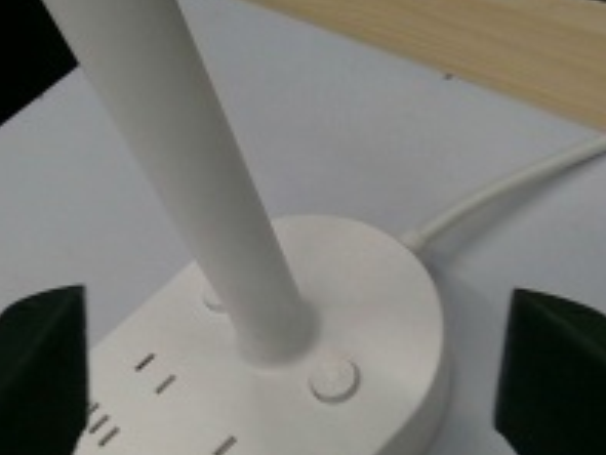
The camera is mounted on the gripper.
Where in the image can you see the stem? [192, 155]
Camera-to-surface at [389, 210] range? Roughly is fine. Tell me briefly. 11 in or so.
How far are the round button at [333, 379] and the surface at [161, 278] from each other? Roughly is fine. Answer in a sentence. It comes to 4 in.
